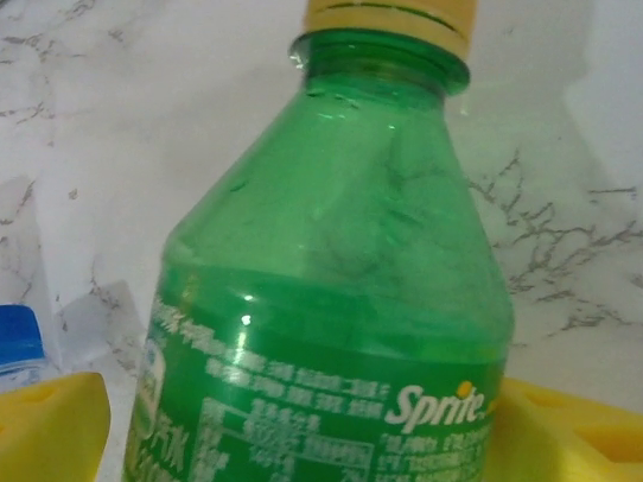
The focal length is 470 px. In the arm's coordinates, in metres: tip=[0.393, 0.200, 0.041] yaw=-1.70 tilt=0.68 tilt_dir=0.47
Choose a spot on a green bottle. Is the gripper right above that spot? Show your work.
Green bottle: pixel (332, 319)
Spot straight below the gripper: (289, 400)
Offset right in the image: about 0.021 m
Offset up in the image: about 0.020 m
Image right, in the arm's axes = (cos(yaw), sin(yaw)) = (cos(-1.70), sin(-1.70)) = (-0.129, -0.992)
Image up, in the arm's axes = (-sin(yaw), cos(yaw)) = (0.992, -0.129)
Move = offset right * image right + offset up * image up = 0.021 * (-0.129, -0.992) + 0.020 * (0.992, -0.129) = (0.017, -0.023) m
Goal = tip + move = (0.393, 0.200) + (0.017, -0.023) = (0.410, 0.177) m
Length of the move = sqrt(0.017^2 + (-0.023)^2) = 0.029 m
Lined up (within 0.02 m)? 0.029 >= 0.02, so no
